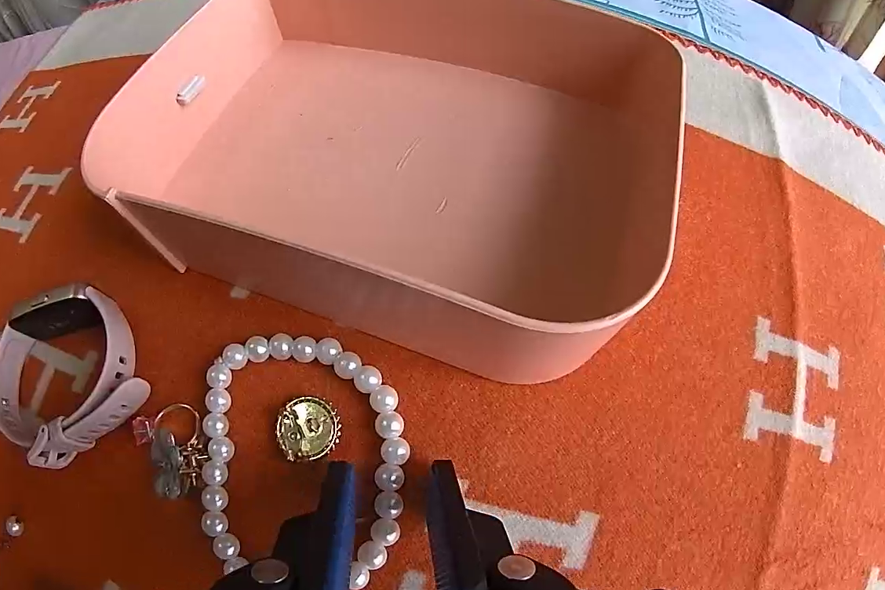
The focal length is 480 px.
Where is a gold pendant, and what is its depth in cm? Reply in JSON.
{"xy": [310, 426], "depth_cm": 13.5}
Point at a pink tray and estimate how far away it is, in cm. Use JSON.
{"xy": [441, 164], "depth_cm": 15.9}
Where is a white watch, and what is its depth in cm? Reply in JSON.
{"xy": [66, 309], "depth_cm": 14.2}
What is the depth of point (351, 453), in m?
0.134
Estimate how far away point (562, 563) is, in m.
0.118
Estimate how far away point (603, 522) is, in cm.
12.0
